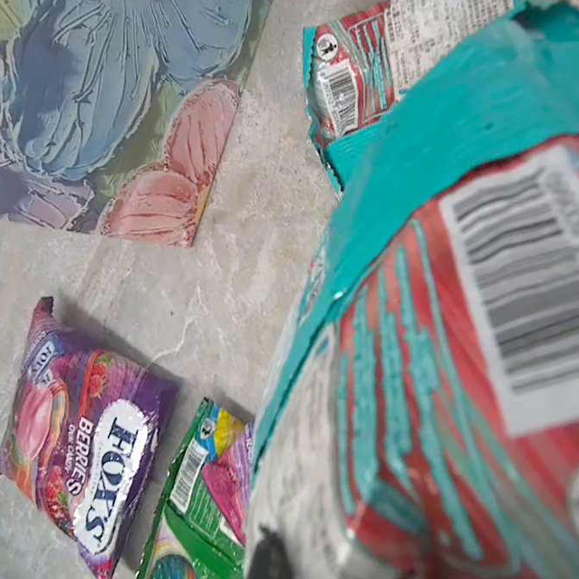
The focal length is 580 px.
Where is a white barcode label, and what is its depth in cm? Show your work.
Position in the image: (194, 463)
Edge pixels: (175, 508), (200, 445)
Size in pixels = √((200 − 175)² + (508 − 445)²) = 68 px
Physical size ≈ 3.7 cm
Depth = focal length × physical size / size in pixels = 580 × 3.7 / 68 = 31.6 cm
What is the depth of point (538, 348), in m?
0.068
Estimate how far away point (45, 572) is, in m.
0.438
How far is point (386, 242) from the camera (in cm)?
9.4
